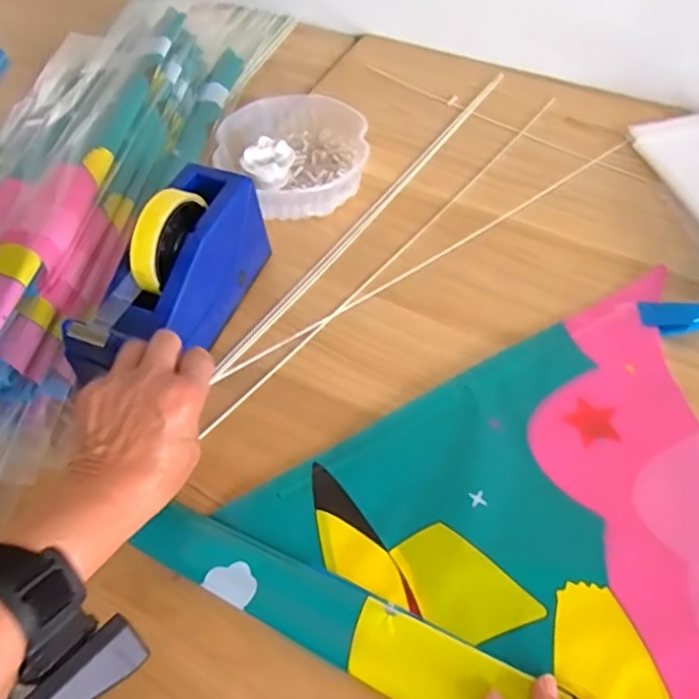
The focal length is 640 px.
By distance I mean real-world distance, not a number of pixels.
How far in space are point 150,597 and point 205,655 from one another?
52mm

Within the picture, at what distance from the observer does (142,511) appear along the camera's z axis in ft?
1.22

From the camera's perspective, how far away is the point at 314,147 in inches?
27.13

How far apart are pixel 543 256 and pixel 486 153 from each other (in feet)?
0.53

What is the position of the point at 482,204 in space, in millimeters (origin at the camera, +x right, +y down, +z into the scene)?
(135, -147, 645)

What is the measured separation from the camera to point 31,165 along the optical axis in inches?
25.56

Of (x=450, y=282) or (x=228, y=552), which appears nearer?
(x=228, y=552)

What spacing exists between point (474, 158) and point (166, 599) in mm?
520

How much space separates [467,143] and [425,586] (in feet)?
1.57

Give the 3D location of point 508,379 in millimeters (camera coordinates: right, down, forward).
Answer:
(127, 24, 509)

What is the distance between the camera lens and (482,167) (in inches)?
26.60

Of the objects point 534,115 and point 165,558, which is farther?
point 534,115

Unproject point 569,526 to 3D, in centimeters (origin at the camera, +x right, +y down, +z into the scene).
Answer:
(15.3, 12.3, 44.3)

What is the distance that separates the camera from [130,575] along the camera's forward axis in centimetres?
42.2

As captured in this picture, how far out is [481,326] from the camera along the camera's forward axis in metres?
0.55

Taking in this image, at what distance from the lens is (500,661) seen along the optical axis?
39.6 cm

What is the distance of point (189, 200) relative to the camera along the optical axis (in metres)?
0.49

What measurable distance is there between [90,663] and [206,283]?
0.28 m

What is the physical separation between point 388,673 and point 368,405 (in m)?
0.21

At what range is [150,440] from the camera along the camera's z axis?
37.4cm

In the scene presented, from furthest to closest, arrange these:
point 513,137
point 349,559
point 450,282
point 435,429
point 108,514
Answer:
1. point 513,137
2. point 450,282
3. point 435,429
4. point 349,559
5. point 108,514

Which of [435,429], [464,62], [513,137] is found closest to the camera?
[435,429]

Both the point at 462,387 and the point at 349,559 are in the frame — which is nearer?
the point at 349,559
